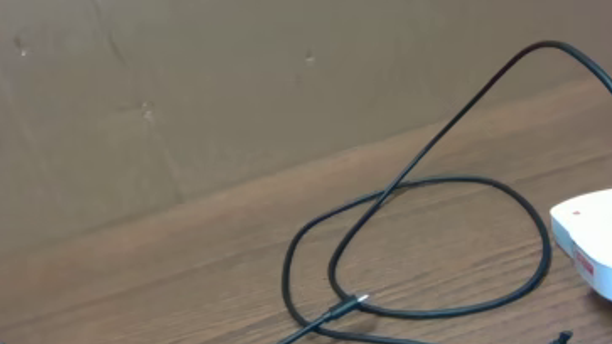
Where along the depth axis is the point at x=341, y=129, counting from the camera, in mm? Just the number.
626
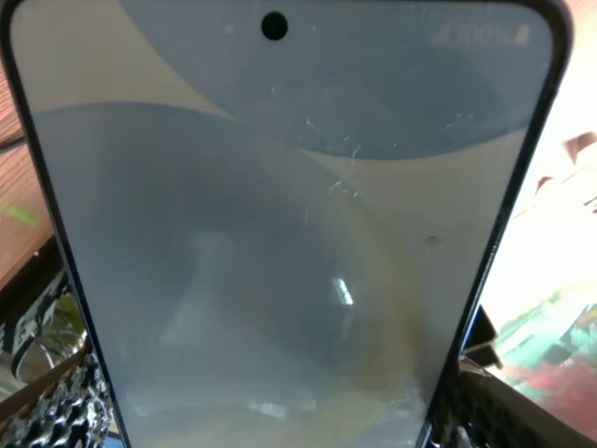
Where along the depth axis is the point at x=264, y=206, counting from the camera, in mm? Just the number.
64
